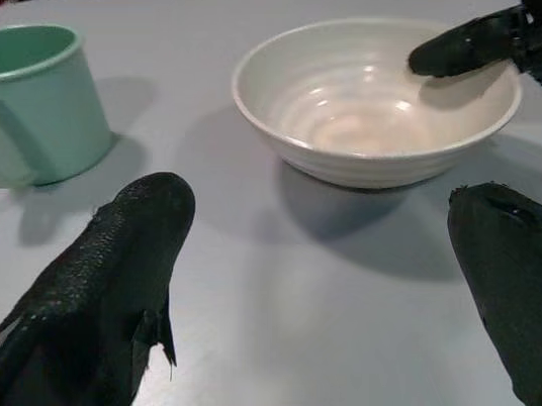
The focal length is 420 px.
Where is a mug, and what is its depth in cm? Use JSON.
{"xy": [19, 102], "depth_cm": 23.1}
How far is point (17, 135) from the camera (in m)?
0.24
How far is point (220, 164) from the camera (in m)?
0.29
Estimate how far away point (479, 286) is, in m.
0.09
